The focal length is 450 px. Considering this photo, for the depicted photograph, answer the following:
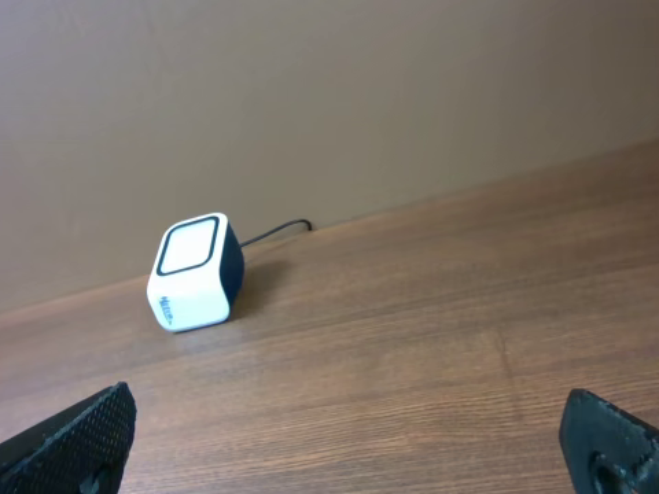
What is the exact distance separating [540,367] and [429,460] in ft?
0.340

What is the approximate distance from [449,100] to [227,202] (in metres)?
0.327

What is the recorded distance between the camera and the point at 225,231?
522 millimetres

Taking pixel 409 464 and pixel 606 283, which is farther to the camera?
pixel 606 283

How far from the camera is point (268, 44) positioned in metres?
0.527

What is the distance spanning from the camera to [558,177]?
54.0 cm

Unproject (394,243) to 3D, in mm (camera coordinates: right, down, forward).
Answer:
(78, -4, 531)

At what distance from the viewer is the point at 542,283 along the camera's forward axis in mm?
381

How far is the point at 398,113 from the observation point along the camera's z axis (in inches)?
21.80

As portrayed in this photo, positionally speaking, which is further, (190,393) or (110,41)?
(110,41)

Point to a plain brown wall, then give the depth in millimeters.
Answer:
[323, 83], 543 millimeters

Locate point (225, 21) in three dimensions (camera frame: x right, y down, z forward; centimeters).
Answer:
(-12.0, -26.2, 51.8)

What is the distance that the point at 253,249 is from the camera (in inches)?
25.57

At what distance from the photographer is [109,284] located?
71.7cm

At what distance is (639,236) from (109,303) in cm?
65.9

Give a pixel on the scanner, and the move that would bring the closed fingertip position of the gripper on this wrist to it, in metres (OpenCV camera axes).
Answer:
[198, 272], offset (-0.144, -0.007, 0.389)

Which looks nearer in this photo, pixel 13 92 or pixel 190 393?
pixel 190 393

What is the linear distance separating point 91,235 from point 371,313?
18.66 inches

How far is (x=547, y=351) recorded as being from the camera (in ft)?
1.029
